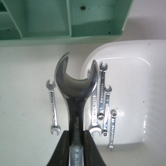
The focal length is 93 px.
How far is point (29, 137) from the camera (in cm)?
23.0
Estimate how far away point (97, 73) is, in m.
0.082
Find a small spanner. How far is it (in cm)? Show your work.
Pixel: (53, 108)
Edge pixels: (50, 83), (55, 131)
Span in the image = sqrt((55 - 50)**2 + (131 - 83)**2) = 48 px
Actual span ~ 10.8 cm
Distance from the camera = focal length * actual span / span in the image = 93 * 10.8 / 48 = 20.9 cm
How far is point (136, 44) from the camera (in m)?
0.127
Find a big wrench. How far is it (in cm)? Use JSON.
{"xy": [76, 86], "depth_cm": 8.2}
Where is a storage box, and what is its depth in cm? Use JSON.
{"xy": [147, 47], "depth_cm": 13.5}
